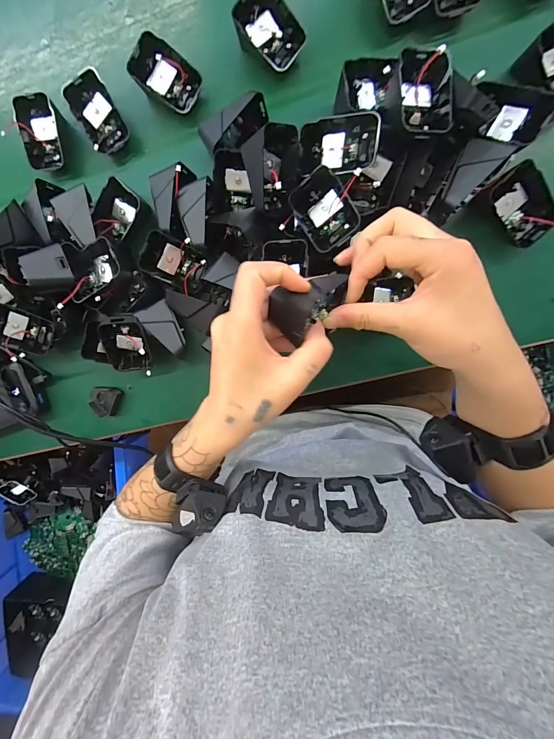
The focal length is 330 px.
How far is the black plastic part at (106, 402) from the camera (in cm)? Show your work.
Opposite edges: (88, 402), (122, 402)
Actual span: about 4.1 cm
Span in pixels = 122 - 88 = 34 px
Depth = focal length * actual span / span in pixels = 330 * 4.1 / 34 = 39.8 cm
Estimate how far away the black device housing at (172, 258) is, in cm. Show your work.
Opposite edges: (143, 247), (202, 275)
Actual span: about 7.0 cm
Span in pixels = sqrt((202 - 143)^2 + (275 - 247)^2) = 65 px
Depth = focal length * actual span / span in pixels = 330 * 7.0 / 65 = 35.5 cm
